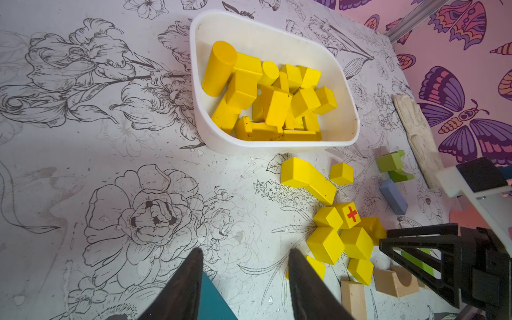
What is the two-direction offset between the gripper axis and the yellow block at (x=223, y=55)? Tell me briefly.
Slide 0.027 m to the left and 0.093 m up.
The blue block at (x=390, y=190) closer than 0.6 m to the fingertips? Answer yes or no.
Yes.
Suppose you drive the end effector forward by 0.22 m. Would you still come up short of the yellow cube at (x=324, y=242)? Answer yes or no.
No.
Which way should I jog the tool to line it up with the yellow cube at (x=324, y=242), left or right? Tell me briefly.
right
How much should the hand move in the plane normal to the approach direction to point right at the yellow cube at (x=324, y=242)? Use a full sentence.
Move the gripper 0.096 m to the right and 0.102 m down.
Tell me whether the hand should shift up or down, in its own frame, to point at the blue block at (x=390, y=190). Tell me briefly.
Shift down.
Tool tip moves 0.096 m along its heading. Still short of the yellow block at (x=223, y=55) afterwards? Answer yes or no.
Yes.
